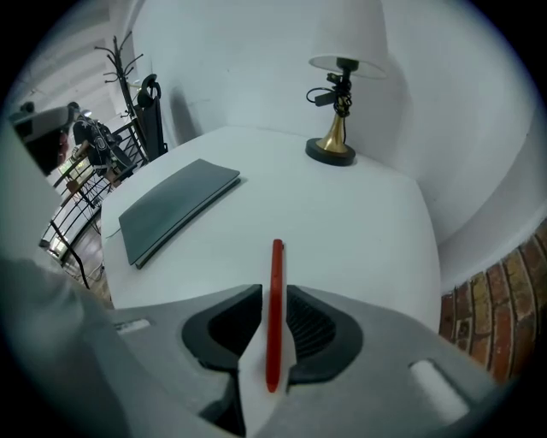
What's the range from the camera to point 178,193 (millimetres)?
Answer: roughly 201 millimetres
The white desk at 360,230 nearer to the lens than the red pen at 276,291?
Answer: no
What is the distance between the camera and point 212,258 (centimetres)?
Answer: roughly 14.2 centimetres
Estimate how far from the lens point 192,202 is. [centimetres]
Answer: roughly 18.6 centimetres
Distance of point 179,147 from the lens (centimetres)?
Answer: roughly 39.7 centimetres
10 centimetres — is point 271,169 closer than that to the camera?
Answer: no
